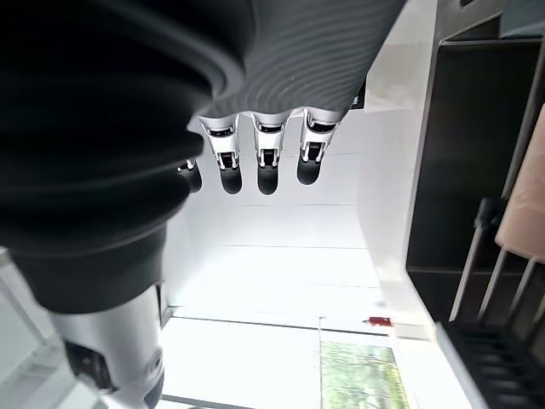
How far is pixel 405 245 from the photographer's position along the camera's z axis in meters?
0.508

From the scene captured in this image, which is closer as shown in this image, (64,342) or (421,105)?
(64,342)

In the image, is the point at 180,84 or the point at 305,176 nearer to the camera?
the point at 180,84

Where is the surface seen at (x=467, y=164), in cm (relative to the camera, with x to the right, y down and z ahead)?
(31.4, -8.3, 40.2)

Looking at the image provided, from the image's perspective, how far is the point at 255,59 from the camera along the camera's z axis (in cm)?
7.0

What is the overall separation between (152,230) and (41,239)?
0.019m

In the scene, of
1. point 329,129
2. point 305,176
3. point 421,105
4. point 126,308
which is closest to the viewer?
point 126,308

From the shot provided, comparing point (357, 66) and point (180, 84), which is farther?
point (357, 66)

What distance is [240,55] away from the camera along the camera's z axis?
6.3 cm

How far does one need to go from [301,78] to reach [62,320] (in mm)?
88

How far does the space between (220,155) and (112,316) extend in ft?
0.399

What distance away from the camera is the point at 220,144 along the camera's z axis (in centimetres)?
15.5

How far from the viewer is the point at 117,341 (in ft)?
0.211

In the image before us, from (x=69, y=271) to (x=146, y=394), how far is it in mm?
46

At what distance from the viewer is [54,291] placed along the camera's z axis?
55mm

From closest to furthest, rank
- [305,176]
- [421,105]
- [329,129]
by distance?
[329,129], [305,176], [421,105]

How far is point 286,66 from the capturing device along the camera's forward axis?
74 mm

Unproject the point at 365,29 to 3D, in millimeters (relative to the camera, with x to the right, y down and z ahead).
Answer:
(26, -47, 66)

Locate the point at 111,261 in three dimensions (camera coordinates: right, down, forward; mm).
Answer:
(-31, 9, 56)

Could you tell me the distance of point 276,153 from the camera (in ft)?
0.543

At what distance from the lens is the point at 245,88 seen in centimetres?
8.0
